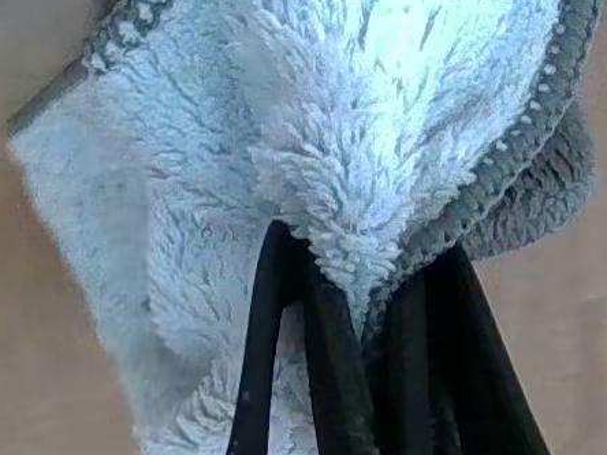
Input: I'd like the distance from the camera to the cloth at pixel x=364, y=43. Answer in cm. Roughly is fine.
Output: 9 cm.
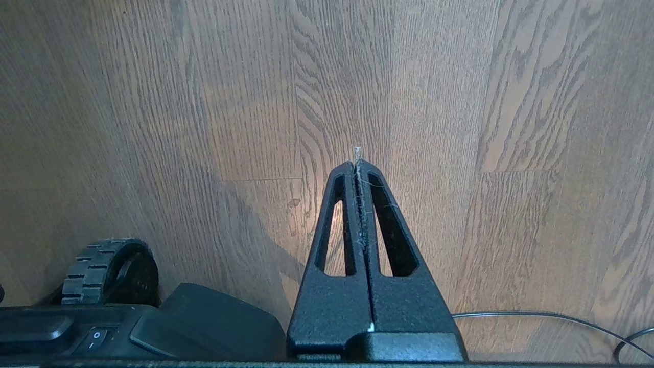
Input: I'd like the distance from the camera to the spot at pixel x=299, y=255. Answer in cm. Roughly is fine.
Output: 54 cm.
